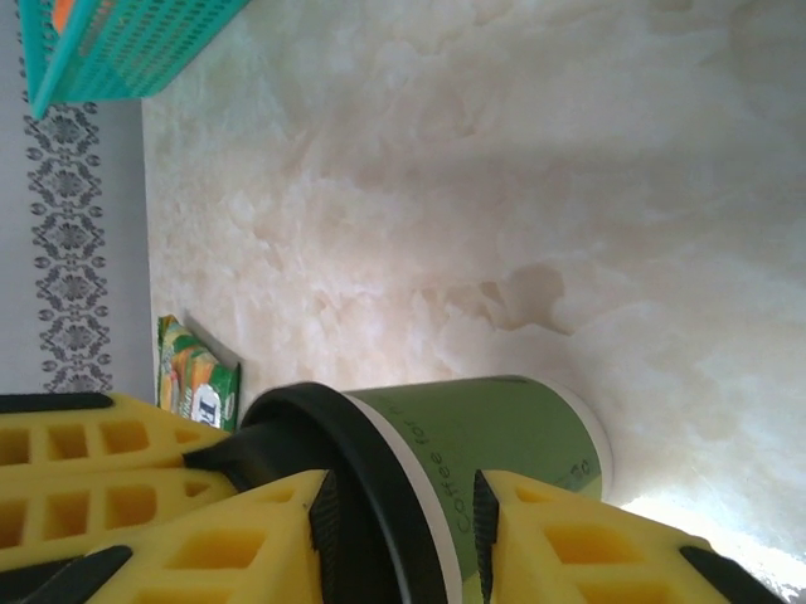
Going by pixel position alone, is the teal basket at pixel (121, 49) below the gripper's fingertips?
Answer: no
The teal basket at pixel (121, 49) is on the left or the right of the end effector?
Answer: left
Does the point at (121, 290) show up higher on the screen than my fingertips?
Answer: yes
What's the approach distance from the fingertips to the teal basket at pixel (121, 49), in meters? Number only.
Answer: 0.353
